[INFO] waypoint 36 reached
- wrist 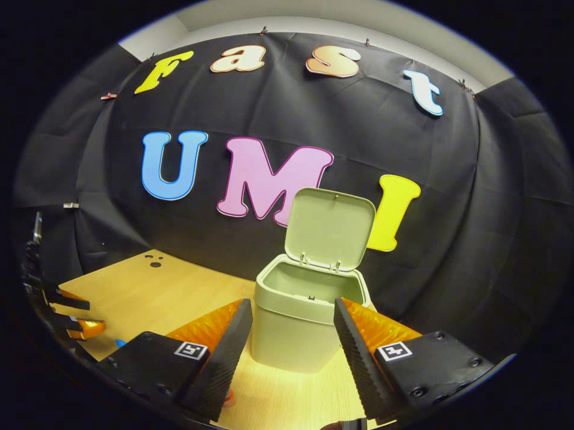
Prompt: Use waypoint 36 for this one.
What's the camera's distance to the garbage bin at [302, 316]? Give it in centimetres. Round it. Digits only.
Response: 25

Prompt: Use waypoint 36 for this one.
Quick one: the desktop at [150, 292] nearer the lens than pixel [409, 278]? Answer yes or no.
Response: Yes

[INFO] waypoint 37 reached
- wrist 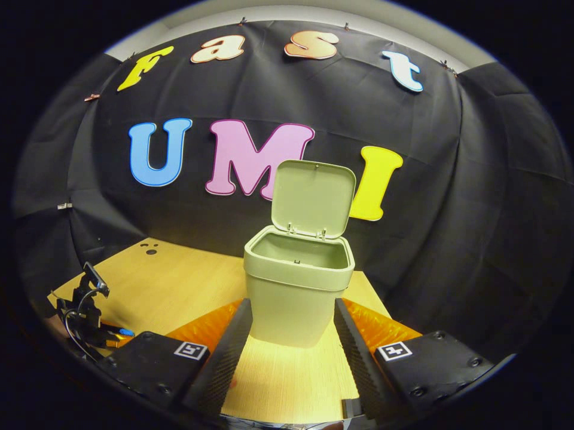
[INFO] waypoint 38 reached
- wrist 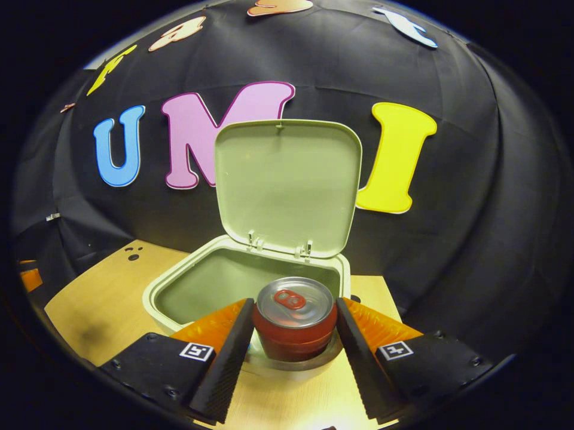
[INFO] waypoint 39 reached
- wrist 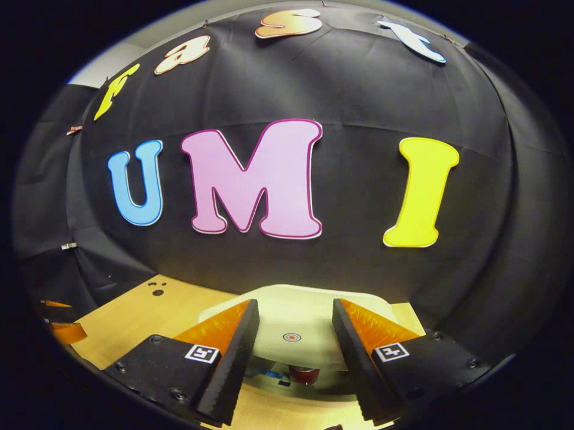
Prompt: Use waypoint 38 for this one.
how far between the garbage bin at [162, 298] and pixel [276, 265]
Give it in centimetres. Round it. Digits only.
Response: 18

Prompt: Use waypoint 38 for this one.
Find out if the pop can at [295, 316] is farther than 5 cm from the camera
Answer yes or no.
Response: Yes

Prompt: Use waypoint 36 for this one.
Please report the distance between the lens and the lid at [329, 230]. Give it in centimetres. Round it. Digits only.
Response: 43

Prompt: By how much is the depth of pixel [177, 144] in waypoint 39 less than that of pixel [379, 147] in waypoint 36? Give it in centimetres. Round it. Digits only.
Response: 11

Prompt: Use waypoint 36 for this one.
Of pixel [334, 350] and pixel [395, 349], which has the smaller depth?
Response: pixel [395, 349]

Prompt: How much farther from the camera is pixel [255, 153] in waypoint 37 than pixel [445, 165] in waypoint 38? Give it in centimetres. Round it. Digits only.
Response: 26

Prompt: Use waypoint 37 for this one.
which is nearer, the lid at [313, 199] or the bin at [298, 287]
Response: bin

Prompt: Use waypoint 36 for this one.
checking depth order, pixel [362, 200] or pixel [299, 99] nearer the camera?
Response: pixel [362, 200]

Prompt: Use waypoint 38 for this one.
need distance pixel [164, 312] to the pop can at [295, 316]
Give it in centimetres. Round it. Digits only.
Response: 16

